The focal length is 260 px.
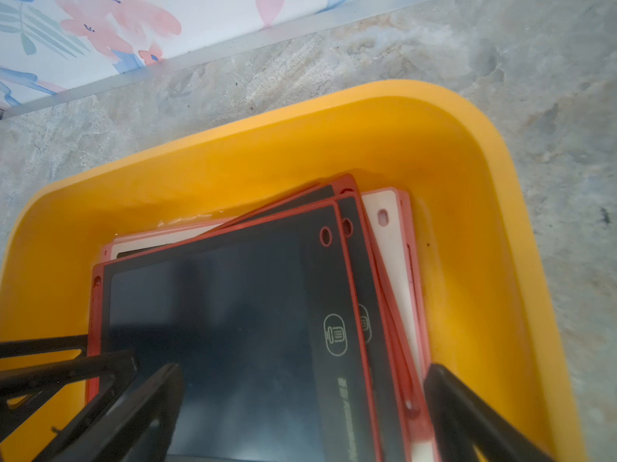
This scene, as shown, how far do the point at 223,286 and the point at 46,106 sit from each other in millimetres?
432

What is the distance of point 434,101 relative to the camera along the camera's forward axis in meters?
0.11

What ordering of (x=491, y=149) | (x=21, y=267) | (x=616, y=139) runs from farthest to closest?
(x=21, y=267) > (x=616, y=139) > (x=491, y=149)

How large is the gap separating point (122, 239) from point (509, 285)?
28.8 cm

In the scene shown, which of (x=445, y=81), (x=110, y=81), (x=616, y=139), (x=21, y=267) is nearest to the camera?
(x=616, y=139)

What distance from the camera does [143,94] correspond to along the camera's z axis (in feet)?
0.96

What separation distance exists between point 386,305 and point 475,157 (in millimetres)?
79

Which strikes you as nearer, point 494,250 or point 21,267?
point 494,250

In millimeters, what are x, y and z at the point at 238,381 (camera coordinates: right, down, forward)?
(-42, 84, 156)

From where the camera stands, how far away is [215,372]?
16.3cm

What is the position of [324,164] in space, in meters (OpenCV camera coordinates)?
(0.010, -0.039, 0.166)

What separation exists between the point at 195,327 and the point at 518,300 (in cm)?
17.5

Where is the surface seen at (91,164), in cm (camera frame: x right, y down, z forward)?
(-24.9, -7.1, 29.8)

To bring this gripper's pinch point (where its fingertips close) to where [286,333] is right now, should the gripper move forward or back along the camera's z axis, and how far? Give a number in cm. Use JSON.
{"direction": "forward", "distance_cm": 5.4}

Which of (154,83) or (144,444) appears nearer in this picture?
(144,444)

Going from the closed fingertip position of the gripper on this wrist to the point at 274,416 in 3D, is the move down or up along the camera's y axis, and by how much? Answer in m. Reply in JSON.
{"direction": "down", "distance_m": 0.045}

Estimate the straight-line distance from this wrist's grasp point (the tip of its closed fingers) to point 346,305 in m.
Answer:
0.05

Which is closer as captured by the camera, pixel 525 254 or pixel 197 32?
pixel 525 254

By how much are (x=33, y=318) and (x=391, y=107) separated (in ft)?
1.00

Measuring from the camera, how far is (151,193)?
0.20 m

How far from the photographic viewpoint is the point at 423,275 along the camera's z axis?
0.16 m

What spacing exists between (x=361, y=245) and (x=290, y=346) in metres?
0.07

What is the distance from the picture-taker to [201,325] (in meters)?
0.17

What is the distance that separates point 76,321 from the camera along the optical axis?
0.23 metres

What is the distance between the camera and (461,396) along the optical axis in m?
0.07

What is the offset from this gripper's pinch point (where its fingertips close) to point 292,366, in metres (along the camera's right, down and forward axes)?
(-0.010, 0.020, 0.050)

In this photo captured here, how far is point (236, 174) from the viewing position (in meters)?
0.18
